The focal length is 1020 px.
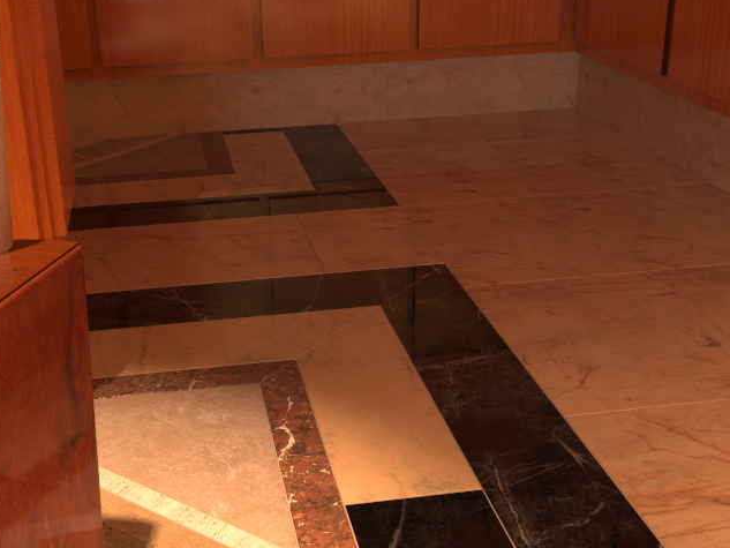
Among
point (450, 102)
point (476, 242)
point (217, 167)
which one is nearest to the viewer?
point (476, 242)

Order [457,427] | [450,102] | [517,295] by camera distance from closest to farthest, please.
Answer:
[457,427], [517,295], [450,102]

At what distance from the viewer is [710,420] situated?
2.01 m

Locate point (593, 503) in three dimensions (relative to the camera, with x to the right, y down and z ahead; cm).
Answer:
(38, 39, 176)

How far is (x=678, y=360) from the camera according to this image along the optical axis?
2.24 metres

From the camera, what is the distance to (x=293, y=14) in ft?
13.0

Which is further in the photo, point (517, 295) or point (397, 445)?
point (517, 295)

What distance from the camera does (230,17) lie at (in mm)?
3917

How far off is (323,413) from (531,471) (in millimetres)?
426

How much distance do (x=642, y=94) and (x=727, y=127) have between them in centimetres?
57

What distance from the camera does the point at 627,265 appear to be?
9.00 ft

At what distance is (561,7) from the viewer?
4.19 m

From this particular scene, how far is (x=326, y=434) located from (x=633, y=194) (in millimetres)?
1727

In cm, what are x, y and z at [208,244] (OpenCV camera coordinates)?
(-45, -9, 292)

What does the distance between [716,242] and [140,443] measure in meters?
1.75

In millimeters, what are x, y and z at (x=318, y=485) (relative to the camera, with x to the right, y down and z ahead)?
(-82, 371, 1799)

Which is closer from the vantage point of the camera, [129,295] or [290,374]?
[290,374]

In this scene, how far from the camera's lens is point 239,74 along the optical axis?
406 centimetres

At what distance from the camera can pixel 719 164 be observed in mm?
3354

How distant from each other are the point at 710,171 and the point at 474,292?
1240 mm

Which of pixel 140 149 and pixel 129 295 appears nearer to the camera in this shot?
pixel 129 295

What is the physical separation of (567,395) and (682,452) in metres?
0.27

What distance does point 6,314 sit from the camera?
1.11m
